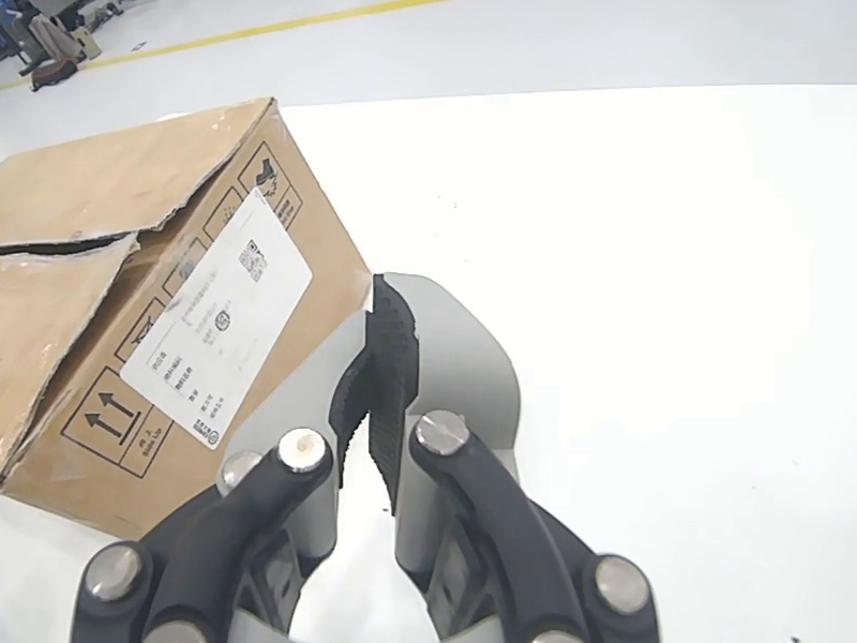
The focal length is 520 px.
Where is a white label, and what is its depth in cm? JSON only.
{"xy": [199, 359], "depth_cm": 26.6}
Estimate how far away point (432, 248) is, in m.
0.410
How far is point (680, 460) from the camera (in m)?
0.248
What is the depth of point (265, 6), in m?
3.110
